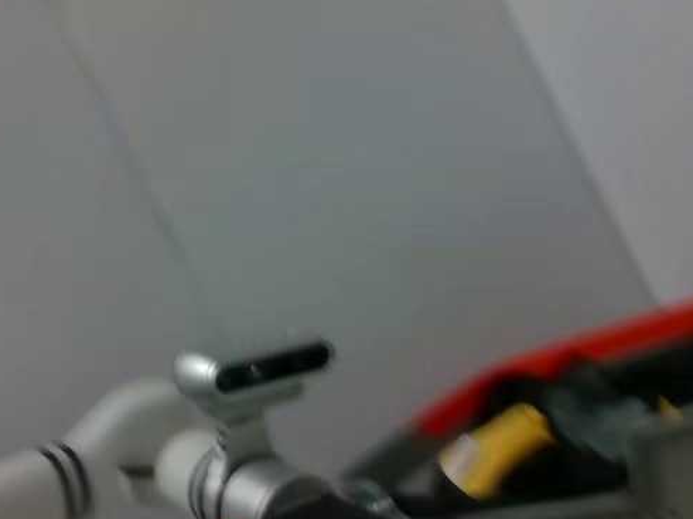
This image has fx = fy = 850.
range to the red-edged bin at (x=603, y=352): 72.0 cm.
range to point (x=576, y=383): 70.4 cm.
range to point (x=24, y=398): 72.9 cm.
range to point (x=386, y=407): 78.6 cm.
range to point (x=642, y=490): 44.2 cm.
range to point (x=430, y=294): 80.5 cm.
